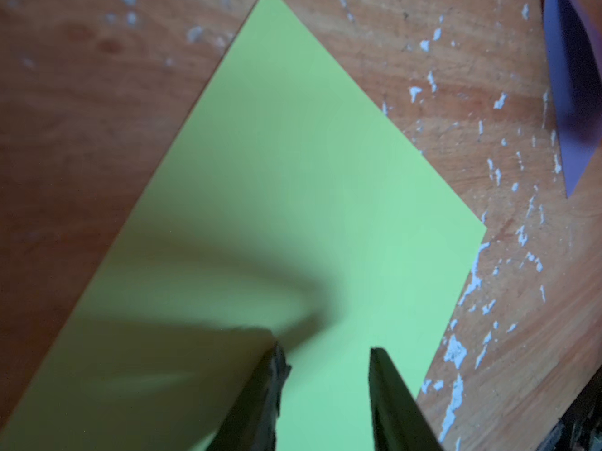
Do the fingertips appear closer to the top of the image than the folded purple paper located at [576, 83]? No.
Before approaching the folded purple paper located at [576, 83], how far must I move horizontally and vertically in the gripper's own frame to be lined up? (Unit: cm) The in-plane displacement from the gripper axis to the folded purple paper located at [576, 83] amounts to 16.7 centimetres right and 5.8 centimetres up.
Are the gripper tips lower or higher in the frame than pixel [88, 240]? In the frame, the gripper tips appear lower than pixel [88, 240].
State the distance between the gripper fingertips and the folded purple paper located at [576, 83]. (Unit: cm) The folded purple paper located at [576, 83] is 22.7 centimetres away.
